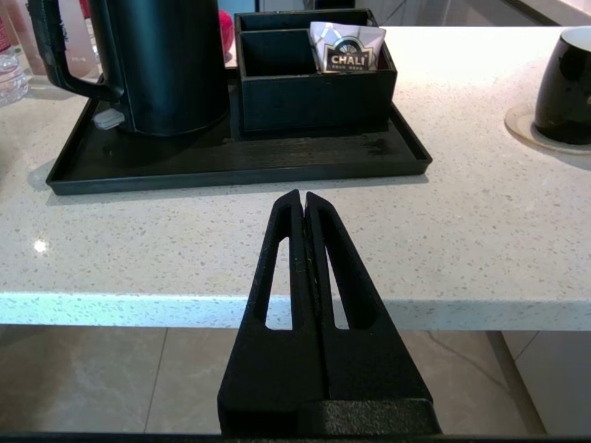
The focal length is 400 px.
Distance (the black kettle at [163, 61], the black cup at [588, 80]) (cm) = 41.0
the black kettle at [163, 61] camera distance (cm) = 38.3
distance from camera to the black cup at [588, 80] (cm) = 40.2
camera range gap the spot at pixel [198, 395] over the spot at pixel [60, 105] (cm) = 60.0
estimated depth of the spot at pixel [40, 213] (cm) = 33.9
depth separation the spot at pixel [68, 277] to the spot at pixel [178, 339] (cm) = 89.7
